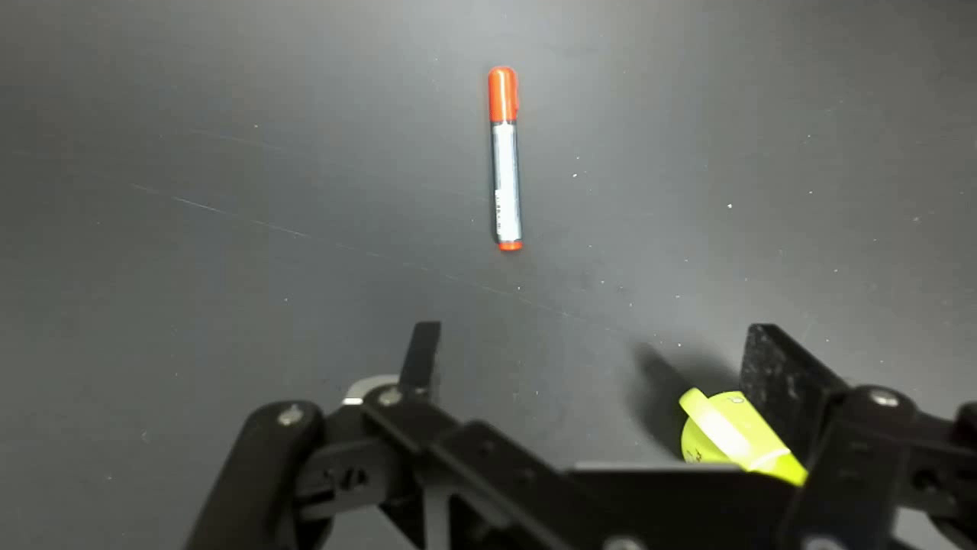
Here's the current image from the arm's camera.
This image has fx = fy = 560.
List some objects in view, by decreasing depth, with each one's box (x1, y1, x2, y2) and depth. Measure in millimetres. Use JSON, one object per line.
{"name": "red marker pen", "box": [488, 67, 522, 251], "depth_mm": 400}
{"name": "yellow-green plastic object", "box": [679, 388, 807, 486], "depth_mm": 380}

